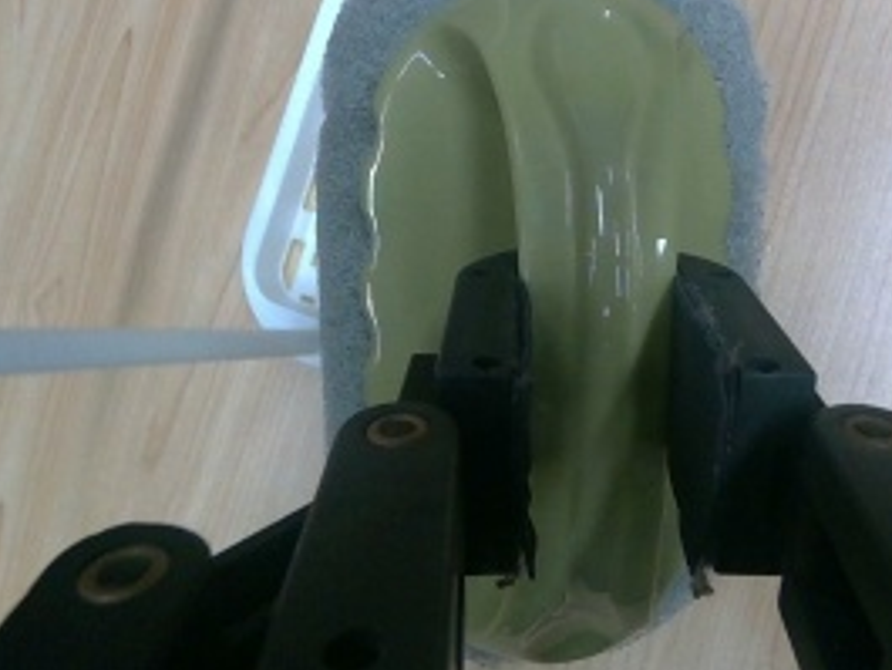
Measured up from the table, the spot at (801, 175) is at 0.0cm.
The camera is 21.9cm above the table.
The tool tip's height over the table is 10.6cm.
